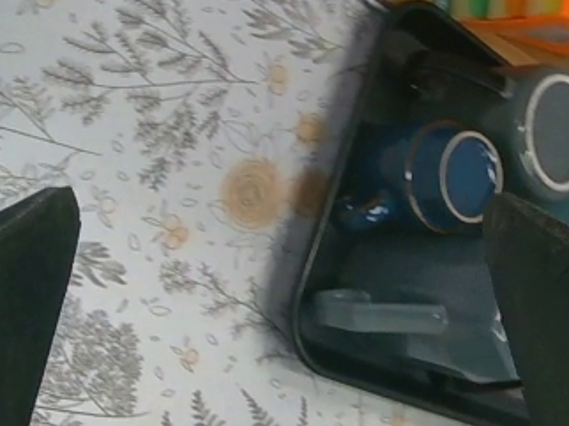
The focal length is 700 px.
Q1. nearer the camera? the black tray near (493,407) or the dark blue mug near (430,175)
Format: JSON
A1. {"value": "dark blue mug"}

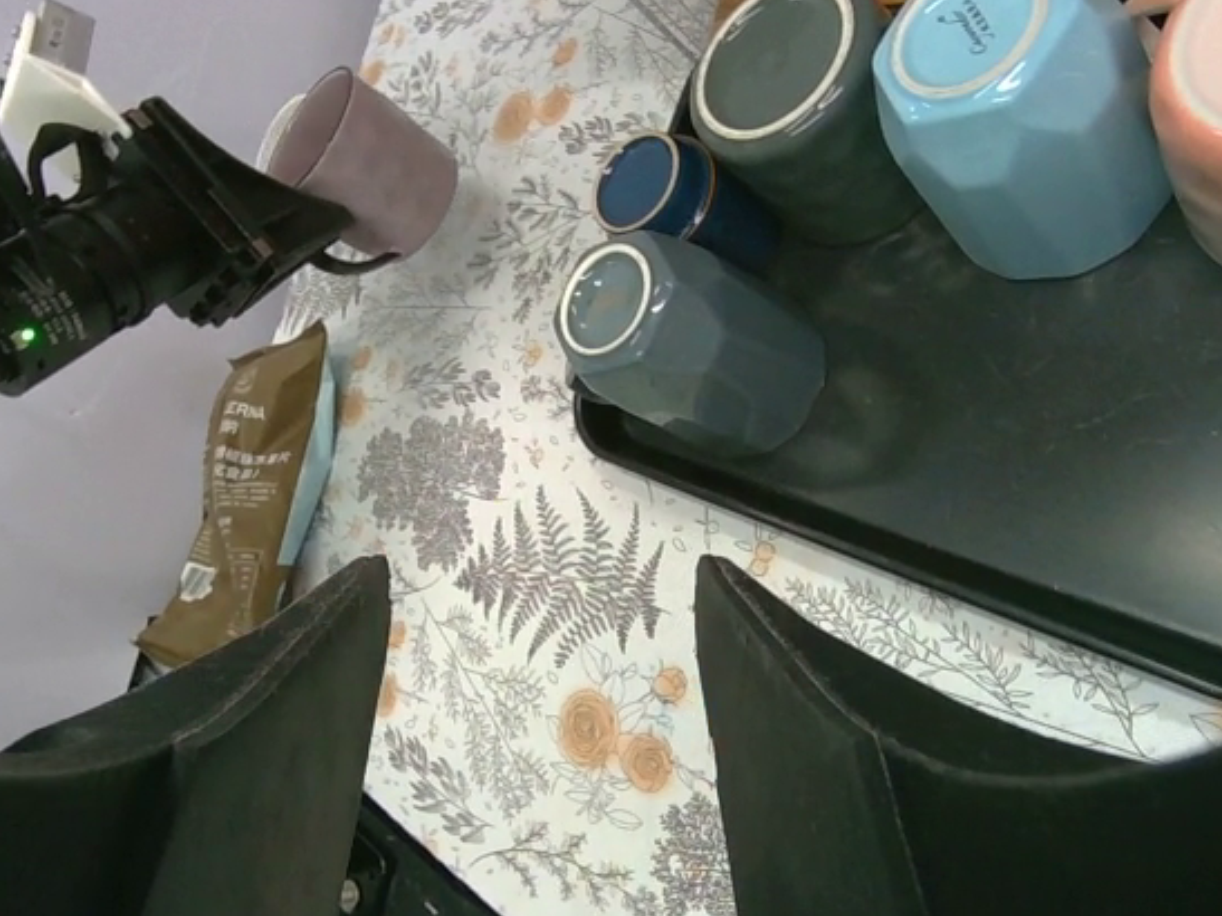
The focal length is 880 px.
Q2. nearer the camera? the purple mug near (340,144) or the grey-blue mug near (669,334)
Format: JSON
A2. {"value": "grey-blue mug"}

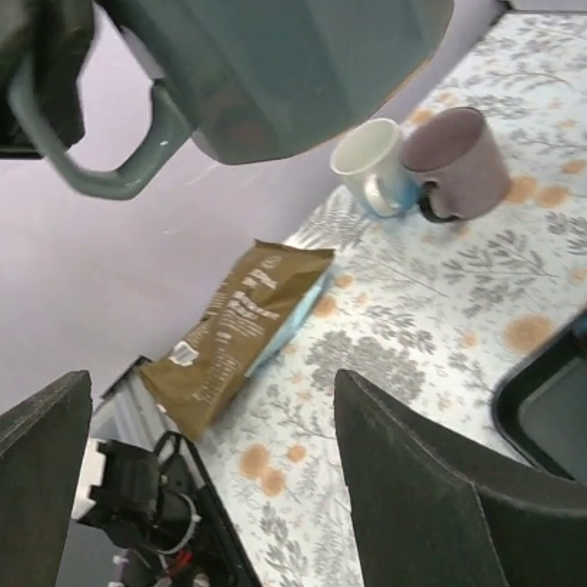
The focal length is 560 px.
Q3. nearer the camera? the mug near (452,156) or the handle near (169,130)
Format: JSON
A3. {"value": "handle"}

